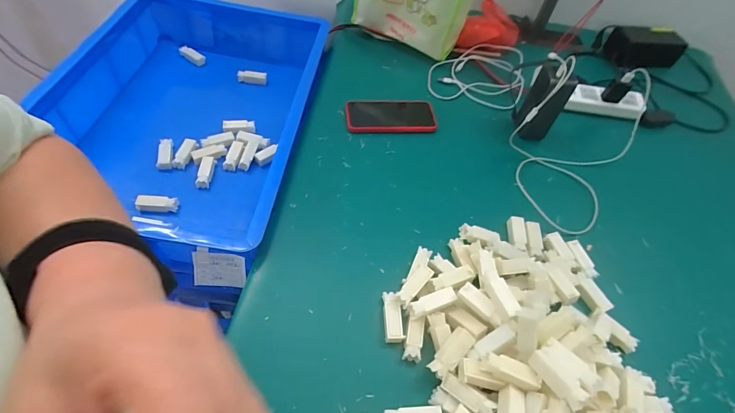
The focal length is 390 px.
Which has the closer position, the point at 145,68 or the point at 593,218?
the point at 593,218

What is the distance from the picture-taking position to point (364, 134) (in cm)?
71.2

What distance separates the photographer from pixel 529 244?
1.917 ft

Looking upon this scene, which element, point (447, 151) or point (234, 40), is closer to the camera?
point (447, 151)

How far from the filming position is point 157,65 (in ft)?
2.98

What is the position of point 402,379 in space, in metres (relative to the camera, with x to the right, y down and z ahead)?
(0.042, 0.208, 0.464)

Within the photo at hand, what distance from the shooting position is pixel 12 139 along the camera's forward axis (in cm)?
22.9

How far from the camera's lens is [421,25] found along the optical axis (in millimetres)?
827

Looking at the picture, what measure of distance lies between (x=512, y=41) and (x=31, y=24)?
1.34 meters

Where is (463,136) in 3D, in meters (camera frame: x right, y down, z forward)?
(0.183, -0.134, 0.739)

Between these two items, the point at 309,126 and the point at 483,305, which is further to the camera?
the point at 309,126

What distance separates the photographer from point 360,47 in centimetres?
90.6

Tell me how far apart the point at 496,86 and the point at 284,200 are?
0.52m

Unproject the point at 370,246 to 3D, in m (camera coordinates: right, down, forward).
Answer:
(0.005, 0.060, 0.571)

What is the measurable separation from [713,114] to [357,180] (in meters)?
0.80

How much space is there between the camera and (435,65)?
856 mm

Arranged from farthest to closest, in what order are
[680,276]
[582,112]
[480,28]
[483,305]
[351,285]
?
[480,28], [582,112], [680,276], [351,285], [483,305]

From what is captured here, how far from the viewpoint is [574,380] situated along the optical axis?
1.299 ft

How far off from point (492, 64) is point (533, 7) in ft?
1.71

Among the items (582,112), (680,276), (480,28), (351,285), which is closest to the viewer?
(351,285)

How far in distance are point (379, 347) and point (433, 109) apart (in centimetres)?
48.8

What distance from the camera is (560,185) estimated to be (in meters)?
0.67

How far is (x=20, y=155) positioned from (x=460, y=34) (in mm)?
835
